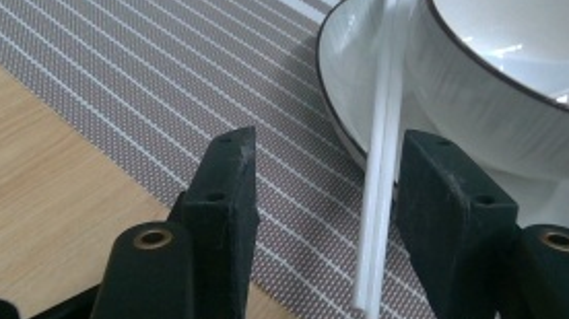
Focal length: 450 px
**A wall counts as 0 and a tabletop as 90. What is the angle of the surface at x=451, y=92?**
10 deg

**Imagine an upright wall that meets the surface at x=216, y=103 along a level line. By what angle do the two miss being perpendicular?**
1 deg

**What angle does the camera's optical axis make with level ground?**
51 deg

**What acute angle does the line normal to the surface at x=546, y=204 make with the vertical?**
3 deg

